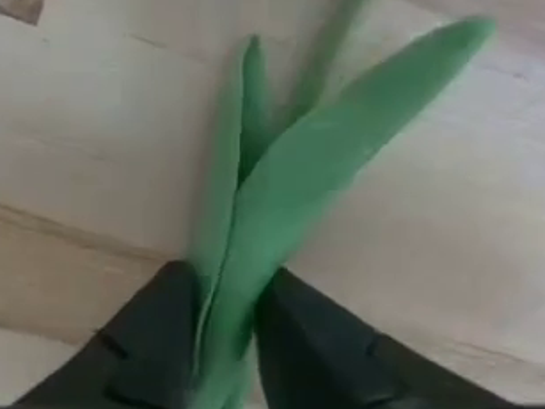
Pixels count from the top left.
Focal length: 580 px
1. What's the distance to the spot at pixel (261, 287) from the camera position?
96 millimeters.
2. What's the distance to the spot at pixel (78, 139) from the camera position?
96 millimeters.
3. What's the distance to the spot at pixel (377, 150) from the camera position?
101 millimeters.
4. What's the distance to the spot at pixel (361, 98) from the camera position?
98 millimeters.
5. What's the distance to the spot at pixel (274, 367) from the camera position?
90 millimeters.
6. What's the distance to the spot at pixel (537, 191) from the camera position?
109 millimeters.
